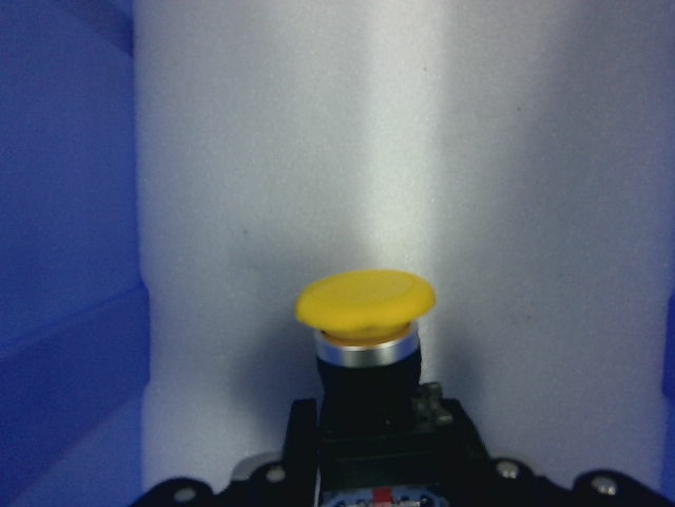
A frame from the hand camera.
What is the distance between the camera and pixel column 145, row 173 in centimeters?
15.7
Between pixel column 405, row 18 and pixel column 452, row 49, how far is it in centimeters?
1.8
How far is pixel column 134, row 44 from me, looking through this camera in centimeters?
15.4
How far is pixel column 341, row 217 from where the picture was taken in centimeters?
15.9
What's the distance from my viewpoint to pixel column 452, row 49 in centimeters?
15.4
Judging from the image, how far is pixel column 134, row 44 from pixel column 379, row 270 in centimeters?
10.5
How far away does pixel column 537, row 382 sit from the point where this was shot in centimeters?
16.3
